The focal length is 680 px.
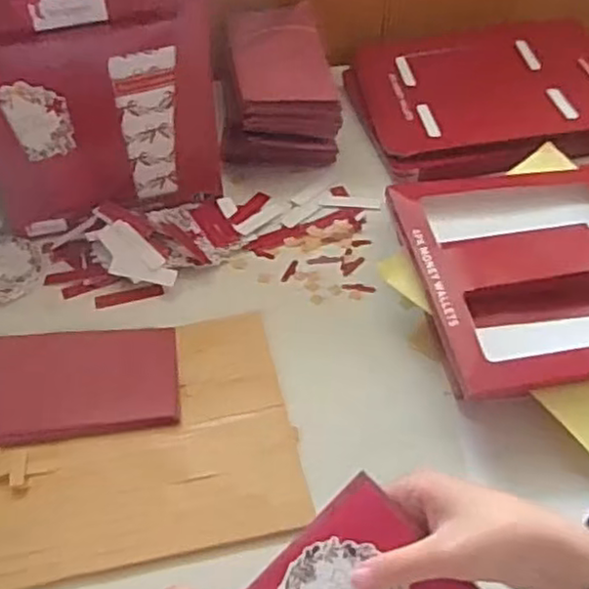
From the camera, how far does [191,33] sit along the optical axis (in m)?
0.536

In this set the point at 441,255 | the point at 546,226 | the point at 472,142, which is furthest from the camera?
the point at 472,142

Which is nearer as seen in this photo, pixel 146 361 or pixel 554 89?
pixel 146 361

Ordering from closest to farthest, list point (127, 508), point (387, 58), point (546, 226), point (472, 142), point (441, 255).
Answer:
point (127, 508) → point (441, 255) → point (546, 226) → point (472, 142) → point (387, 58)

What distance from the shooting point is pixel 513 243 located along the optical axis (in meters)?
0.557

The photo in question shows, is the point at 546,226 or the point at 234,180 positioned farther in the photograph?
the point at 234,180

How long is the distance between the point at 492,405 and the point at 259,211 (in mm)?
285

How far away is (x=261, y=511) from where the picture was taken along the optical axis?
17.77 inches

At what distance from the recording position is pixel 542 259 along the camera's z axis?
0.544 meters

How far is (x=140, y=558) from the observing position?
17.19 inches

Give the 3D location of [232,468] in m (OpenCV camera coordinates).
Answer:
(-0.045, 0.124, 0.473)

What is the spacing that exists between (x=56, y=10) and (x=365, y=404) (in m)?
0.378

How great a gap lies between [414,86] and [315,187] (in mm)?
166

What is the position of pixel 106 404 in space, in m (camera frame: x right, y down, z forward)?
(-0.145, 0.085, 0.507)

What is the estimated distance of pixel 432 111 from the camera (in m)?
0.711

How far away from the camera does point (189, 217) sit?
0.633 meters

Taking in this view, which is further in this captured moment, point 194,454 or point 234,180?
point 234,180

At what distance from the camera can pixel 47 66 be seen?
1.726ft

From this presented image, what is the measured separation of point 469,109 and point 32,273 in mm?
455

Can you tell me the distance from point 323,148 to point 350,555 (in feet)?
1.408

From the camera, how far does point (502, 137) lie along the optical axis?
2.228ft

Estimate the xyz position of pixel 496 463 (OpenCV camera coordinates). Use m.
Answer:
(0.139, 0.118, 0.475)

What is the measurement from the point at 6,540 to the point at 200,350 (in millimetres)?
197
